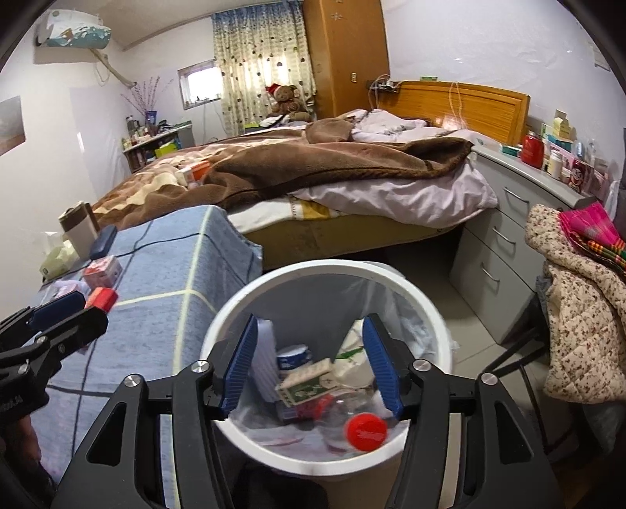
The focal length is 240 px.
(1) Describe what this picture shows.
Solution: A black gripper with blue pads is held over a lined container of discarded packaging, in a cluttered bedroom with an unmade bed, grey drawers and a patterned curtain.
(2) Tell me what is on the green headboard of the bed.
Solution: The headboard is brown wood, not green.
(3) Could you check if the white bin seen at x=274, y=298 is closer to the camera than 500mm?
Solution: yes
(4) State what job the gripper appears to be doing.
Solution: It seems to be putting rubbish into a bin in a bedroom.
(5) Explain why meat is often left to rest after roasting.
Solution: Resting helps the meat hold on to its juices when it is cut.
(6) Can you estimate how far the spot at pixel x=299, y=56 is from the small blue-labelled tub seen at x=294, y=356 in millimeters?
Solution: Estimated: 2763mm.
(7) Of the small blue-labelled tub seen at x=294, y=356 and the green-and-white carton seen at x=309, y=384, which sits deeper in the scene?
Solution: The small blue-labelled tub.
